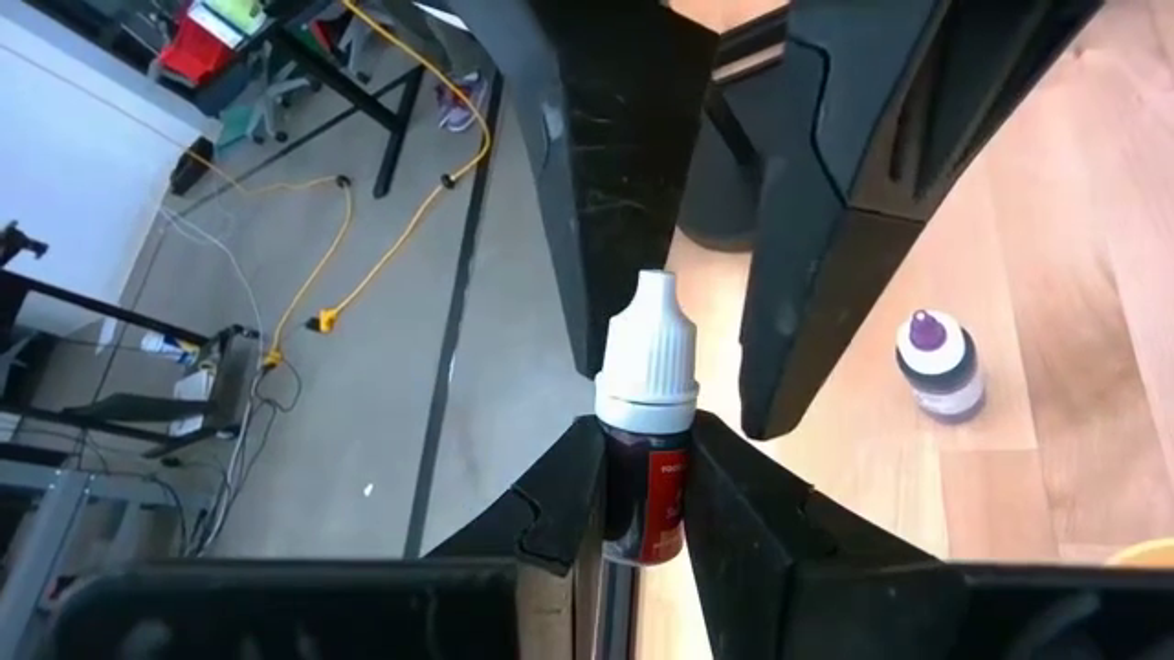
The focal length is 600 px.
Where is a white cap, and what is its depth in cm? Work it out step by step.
Position in the image: (650, 349)
Edge pixels: (646, 270), (646, 433)
Span in pixels = 433 − 270 = 163 px
True span ≈ 2.9 cm
Depth = focal length × true span / span in pixels = 600 × 2.9 / 163 = 10.7 cm
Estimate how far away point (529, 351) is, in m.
1.80
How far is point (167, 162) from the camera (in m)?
4.35
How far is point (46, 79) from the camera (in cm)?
379.3
